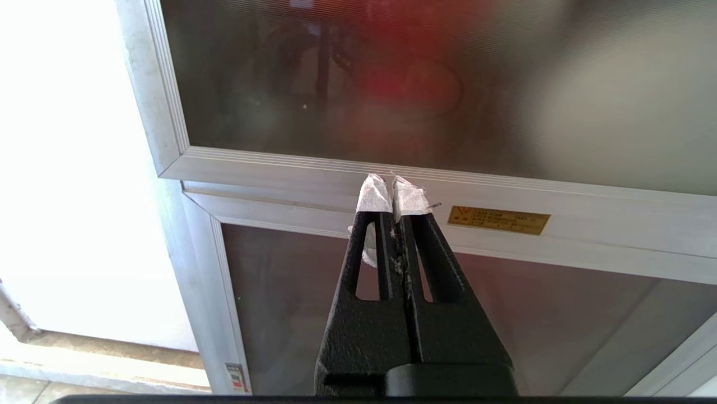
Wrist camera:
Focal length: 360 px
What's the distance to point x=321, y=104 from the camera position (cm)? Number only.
29.9

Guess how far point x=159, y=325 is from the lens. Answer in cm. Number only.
91.6

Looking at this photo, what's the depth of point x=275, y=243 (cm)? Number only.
36.8

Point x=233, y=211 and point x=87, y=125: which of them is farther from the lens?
point x=87, y=125

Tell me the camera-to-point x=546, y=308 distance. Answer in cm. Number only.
39.8

